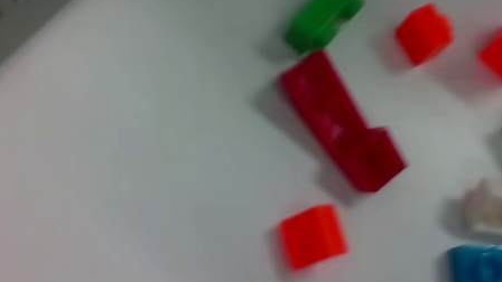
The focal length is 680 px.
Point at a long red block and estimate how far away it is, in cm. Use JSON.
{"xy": [364, 151], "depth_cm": 22.1}
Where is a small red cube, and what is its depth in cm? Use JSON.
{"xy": [424, 34], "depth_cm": 23.7}
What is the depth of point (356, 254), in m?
0.216
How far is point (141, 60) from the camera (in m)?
0.221
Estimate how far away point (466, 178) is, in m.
0.235
